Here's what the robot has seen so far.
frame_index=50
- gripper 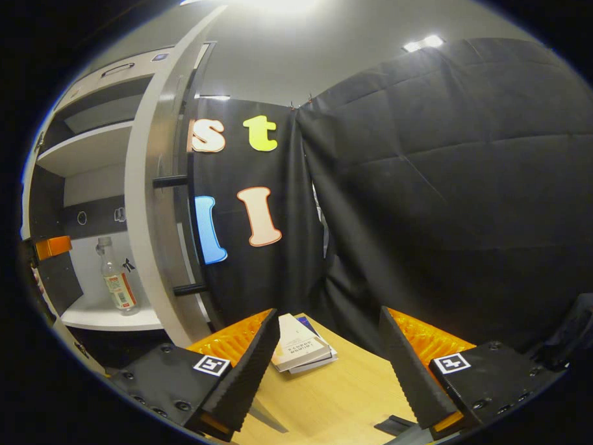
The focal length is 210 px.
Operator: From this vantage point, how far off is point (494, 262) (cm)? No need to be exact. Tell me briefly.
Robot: That's 41 centimetres.
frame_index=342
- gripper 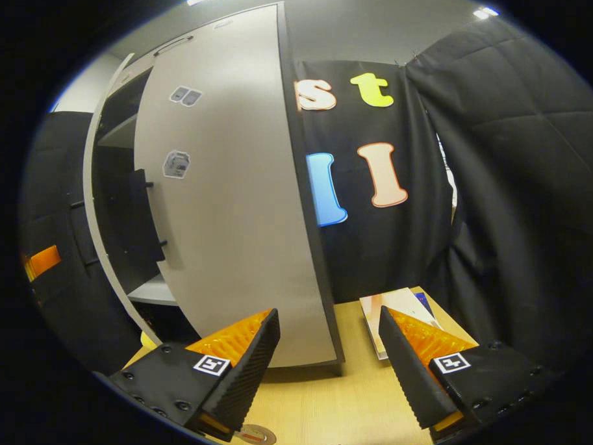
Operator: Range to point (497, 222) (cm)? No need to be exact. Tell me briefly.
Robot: I'd say 47 centimetres.
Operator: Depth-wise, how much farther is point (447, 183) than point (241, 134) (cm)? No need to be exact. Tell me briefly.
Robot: Roughly 49 centimetres.
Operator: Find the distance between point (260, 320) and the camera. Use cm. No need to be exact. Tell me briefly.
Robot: The depth is 13 centimetres.
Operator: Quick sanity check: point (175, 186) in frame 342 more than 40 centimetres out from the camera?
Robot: No.
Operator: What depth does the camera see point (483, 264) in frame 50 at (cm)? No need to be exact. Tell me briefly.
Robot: The camera is 45 centimetres from point (483, 264) in frame 50.
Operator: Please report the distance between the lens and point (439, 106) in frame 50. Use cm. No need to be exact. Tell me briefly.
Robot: That's 49 centimetres.
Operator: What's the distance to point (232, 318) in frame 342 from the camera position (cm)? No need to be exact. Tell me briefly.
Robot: Close to 30 centimetres.
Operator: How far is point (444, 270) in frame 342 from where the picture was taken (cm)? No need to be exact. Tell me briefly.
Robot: 77 centimetres.
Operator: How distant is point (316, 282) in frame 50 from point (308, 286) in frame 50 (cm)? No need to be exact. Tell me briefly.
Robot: Close to 5 centimetres.
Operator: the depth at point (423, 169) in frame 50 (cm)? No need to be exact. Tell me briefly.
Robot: 60 centimetres or so.
